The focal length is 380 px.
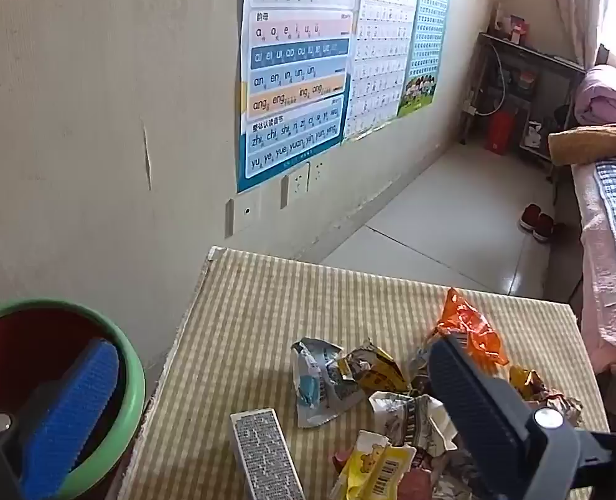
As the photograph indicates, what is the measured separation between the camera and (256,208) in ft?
2.685

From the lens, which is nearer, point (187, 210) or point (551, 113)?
point (187, 210)

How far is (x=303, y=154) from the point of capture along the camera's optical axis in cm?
88.4

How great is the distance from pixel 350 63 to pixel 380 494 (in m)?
0.894

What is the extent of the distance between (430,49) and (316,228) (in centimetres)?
85.9

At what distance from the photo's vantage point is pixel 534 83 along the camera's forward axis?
1996mm

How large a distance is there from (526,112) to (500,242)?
1.217 metres

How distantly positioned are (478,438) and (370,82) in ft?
3.481

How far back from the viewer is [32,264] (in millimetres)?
427

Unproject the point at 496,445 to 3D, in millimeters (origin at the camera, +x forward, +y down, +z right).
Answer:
(71, 45, 44)

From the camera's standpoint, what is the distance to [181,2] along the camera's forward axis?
16.95 inches

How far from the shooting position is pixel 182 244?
67.4cm

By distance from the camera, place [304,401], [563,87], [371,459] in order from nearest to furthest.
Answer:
1. [371,459]
2. [304,401]
3. [563,87]

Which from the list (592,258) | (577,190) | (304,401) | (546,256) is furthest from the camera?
(546,256)

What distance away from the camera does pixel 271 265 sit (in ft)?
1.659

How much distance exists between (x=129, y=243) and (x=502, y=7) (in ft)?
8.674

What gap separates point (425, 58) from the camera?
126.7 centimetres

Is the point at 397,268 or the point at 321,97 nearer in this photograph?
the point at 321,97

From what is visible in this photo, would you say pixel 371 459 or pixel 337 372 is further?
pixel 337 372

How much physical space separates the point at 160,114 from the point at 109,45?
140mm

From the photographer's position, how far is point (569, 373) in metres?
0.401

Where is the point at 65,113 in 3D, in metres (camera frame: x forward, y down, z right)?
(0.378, -0.166, -0.294)

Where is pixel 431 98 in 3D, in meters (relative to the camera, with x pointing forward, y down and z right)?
(1.508, -0.646, 0.545)
